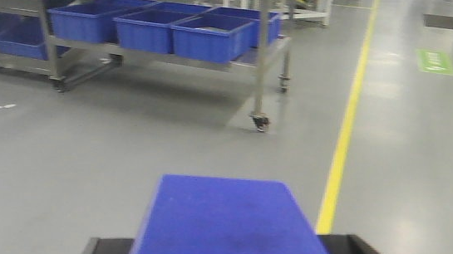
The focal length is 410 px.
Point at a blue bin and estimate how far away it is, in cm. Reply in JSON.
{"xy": [205, 37], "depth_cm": 221.5}
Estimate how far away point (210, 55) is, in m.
2.251
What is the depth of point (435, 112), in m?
2.609
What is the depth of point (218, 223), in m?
0.098
